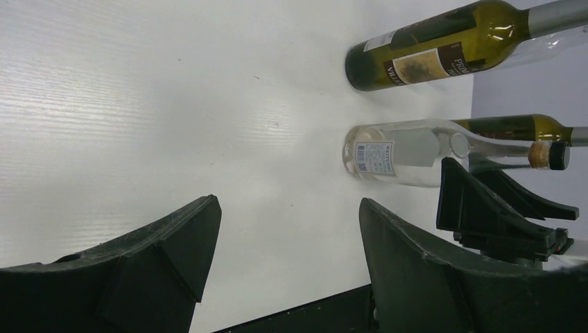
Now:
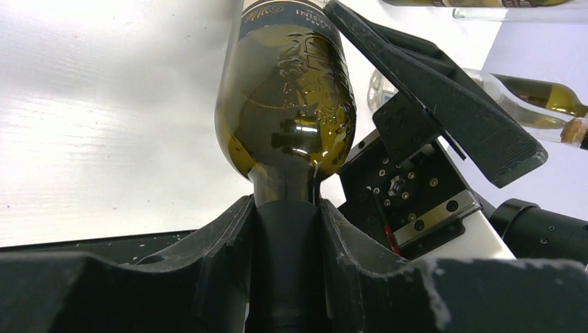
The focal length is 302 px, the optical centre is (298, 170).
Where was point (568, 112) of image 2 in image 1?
[554, 136]
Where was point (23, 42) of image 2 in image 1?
[101, 202]
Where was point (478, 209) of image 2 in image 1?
moved
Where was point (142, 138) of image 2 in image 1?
hidden
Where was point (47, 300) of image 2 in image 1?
on the gripper
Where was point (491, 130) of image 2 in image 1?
moved
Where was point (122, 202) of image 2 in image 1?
hidden
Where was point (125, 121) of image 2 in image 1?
hidden
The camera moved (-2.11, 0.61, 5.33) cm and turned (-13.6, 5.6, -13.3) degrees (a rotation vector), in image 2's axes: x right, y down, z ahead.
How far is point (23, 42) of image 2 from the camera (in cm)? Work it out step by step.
In image 1: (101, 202)
Lens distortion: small
Without the rotation = (101, 202) rotated by (13.6, -5.6, 13.3) degrees = (57, 76)
Shift in x = 57 - 23 = 34 px
Pixels from centre = 57 - 298 = -241 px
Depth = (focal length · move right - pixels from centre · move ahead) / shift = (302 · (-2.11) - (-241) · 5.33) / 34 = (-637.22 - (-1284.53)) / 34 = 647.31 / 34 = 19.0 cm
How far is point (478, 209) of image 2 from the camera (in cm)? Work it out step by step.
In image 1: it moved, so can't triangulate
Depth ≈ 15.6 cm
